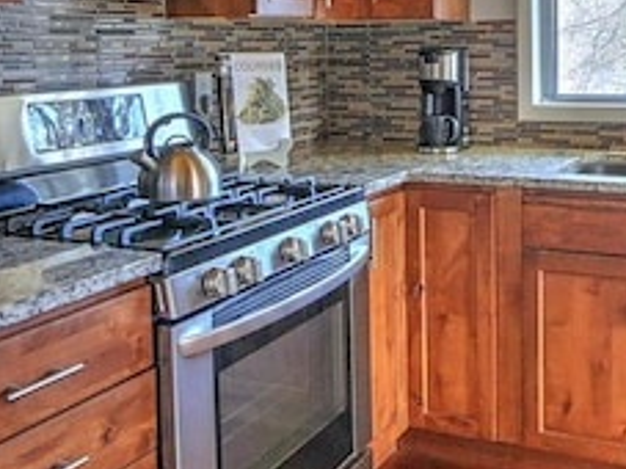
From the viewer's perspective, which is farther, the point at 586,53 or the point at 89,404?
the point at 586,53

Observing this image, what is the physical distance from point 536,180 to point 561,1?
2.86 ft

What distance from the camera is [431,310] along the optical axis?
254cm

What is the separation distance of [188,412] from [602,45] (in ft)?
6.12

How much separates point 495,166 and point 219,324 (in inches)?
42.9

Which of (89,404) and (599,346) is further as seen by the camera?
(599,346)

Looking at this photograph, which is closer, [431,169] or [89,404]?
[89,404]

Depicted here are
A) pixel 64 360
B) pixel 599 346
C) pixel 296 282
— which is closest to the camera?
pixel 64 360

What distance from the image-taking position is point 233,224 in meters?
1.77

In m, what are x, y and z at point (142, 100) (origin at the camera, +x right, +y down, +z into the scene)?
(-0.44, -0.36, 2.34)

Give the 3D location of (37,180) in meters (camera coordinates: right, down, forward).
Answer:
(-0.60, -0.13, 2.06)

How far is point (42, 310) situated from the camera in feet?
4.62

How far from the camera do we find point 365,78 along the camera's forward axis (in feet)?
10.2

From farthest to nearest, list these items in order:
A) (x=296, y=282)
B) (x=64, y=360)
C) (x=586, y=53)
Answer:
(x=586, y=53)
(x=296, y=282)
(x=64, y=360)

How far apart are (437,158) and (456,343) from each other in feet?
1.85

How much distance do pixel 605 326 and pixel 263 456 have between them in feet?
3.18

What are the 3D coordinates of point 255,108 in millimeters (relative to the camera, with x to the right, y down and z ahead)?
(-168, -392, 2662)

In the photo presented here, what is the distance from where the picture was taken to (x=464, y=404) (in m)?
2.55

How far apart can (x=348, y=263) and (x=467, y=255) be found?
489 mm

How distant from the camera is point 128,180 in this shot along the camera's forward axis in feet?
7.51

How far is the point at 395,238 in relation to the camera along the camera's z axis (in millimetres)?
2471

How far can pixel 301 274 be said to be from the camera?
6.37ft

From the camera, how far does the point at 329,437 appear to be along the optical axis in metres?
2.16
